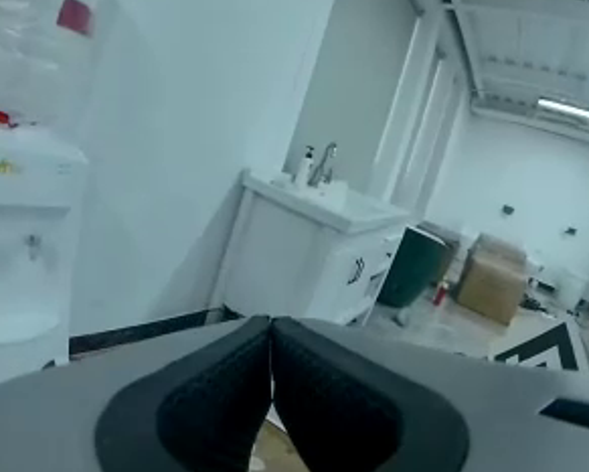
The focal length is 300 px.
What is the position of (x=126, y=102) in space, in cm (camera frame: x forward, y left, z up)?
(75.1, 49.3, 37.6)

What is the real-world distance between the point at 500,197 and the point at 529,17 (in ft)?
11.973

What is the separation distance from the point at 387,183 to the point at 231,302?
2002mm

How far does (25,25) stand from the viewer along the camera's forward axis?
319 millimetres

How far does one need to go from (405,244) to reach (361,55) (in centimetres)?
136.9

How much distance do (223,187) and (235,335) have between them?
1.155 metres

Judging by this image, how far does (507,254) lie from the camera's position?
3141mm

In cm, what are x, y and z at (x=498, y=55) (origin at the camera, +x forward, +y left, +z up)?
(337.9, -294.5, 235.6)

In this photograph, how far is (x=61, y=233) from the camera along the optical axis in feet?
1.725

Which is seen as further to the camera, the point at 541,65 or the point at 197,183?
the point at 541,65

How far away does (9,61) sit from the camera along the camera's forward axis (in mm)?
335

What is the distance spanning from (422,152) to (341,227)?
3121 millimetres

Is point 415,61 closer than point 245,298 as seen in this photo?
No

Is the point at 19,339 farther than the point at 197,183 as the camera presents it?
No

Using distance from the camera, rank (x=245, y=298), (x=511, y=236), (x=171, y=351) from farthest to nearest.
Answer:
1. (x=511, y=236)
2. (x=245, y=298)
3. (x=171, y=351)

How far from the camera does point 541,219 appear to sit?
15.917 feet

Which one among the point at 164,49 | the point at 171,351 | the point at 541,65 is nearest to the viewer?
the point at 171,351

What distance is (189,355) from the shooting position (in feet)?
0.296

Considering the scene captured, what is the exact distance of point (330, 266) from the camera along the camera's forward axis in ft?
3.851

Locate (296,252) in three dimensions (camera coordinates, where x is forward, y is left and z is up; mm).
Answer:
(1182, -8, -63)

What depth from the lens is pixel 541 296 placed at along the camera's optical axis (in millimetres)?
4322

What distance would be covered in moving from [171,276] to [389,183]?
2.238 meters

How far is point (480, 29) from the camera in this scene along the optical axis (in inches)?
112.70
